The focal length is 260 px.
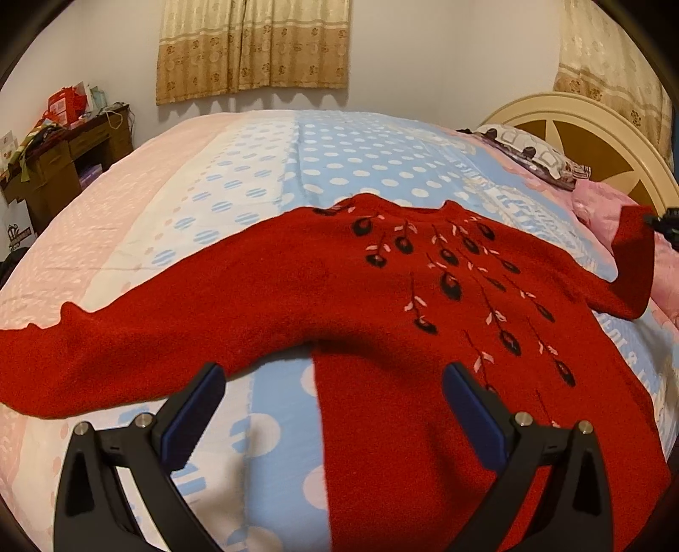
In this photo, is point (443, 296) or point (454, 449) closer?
point (454, 449)

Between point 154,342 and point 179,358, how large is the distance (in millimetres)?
23

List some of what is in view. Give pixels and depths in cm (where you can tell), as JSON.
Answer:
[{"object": "cluttered wooden desk", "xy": [55, 161]}, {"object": "patterned pillow", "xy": [530, 153], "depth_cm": 69.1}, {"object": "cream headboard", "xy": [585, 127]}, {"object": "red knit sweater", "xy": [339, 306], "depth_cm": 17.6}, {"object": "raised sleeve", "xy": [632, 259]}]

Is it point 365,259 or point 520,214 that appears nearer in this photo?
point 365,259

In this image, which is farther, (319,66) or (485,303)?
(319,66)

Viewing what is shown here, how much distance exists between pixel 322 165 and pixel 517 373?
1.324 feet

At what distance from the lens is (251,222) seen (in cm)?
27.1

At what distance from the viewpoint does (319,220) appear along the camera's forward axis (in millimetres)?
259

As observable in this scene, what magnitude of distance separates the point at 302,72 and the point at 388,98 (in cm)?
63.6

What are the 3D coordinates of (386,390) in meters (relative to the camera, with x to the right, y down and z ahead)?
(0.031, 0.058, 0.140)

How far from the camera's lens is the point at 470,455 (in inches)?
4.18

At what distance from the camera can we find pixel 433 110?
60.29 inches

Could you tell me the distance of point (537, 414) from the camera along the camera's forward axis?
4.61 inches

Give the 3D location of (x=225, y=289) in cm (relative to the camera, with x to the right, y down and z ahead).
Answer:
(-8.3, -0.1, 19.1)

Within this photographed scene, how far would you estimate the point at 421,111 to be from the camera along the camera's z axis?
1.542m

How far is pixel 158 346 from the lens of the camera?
0.143m

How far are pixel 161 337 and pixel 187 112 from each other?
197.8 centimetres

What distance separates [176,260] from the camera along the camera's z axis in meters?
0.222
